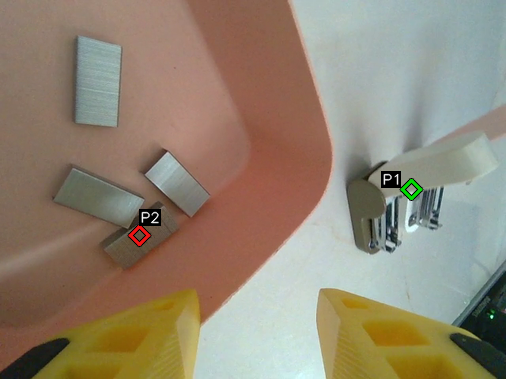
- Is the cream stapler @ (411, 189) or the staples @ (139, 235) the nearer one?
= staples
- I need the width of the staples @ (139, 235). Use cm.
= 1.3
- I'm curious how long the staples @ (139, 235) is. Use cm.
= 2.7
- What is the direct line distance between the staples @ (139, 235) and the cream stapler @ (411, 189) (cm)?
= 12.9
